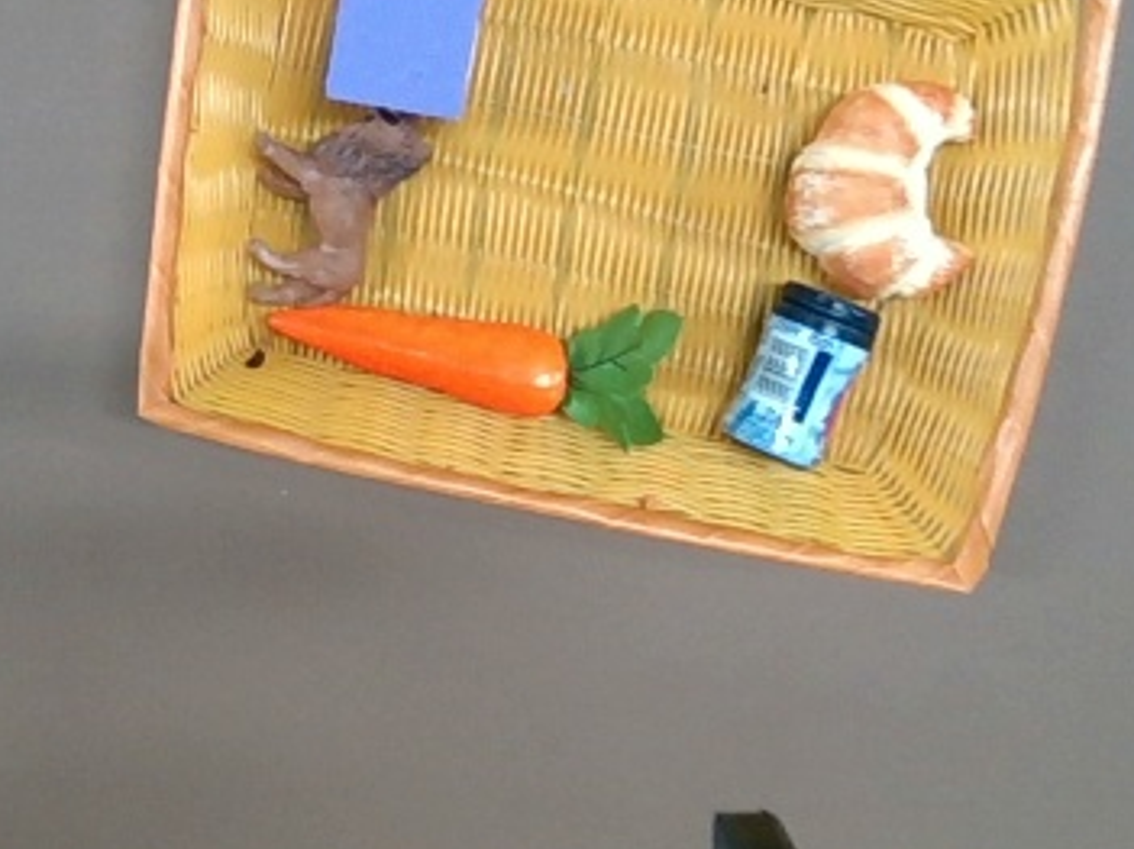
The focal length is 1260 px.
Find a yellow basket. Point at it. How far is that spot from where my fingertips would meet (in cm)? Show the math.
Where the fingertips would meet: pixel (351, 834), depth: about 16.4 cm
Yellow basket: pixel (689, 4), depth: about 57.8 cm
Forward = object depth - fingertip depth = 57.8 - 16.4 = 41.4 cm
Right of the fingertips: about 12.9 cm
Down from the fingertips: about -23.4 cm
Distance = sqrt(forward^2 + right^2 + down^2) = sqrt(41.4^2 + 12.9^2 + (-23.4)^2) = 49.3 cm
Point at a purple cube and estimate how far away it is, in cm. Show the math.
Location: (408, 20)
Edges: (337, 25), (477, 50)
Size in the image = sqrt((477 - 337)^2 + (50 - 25)^2) = 142 px
Physical size: about 6.0 cm
Distance from the camera = focal length * physical size / size in the image = 1260 * 6.0 / 142 = 53.2 cm
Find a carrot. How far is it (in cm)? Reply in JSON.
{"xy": [502, 366], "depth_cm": 58.1}
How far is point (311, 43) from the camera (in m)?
0.59
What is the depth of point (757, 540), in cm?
56.2
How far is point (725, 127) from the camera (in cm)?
58.7
